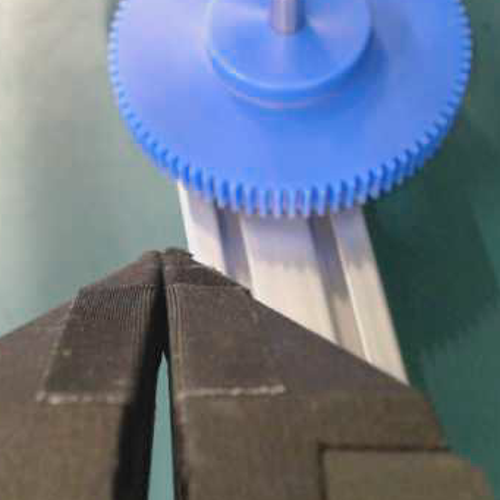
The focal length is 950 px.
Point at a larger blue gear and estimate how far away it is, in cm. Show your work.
Position in the image: (304, 123)
Edge pixels: (121, 110), (464, 15)
Span in the image = √((464 - 121)² + (110 - 15)²) = 356 px
Physical span ≈ 11.7 cm
Distance = focal length × physical span / span in the image = 950 × 11.7 / 356 = 31.2 cm
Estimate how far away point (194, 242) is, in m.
0.321
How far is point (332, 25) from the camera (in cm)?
30.6
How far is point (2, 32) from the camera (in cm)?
39.7
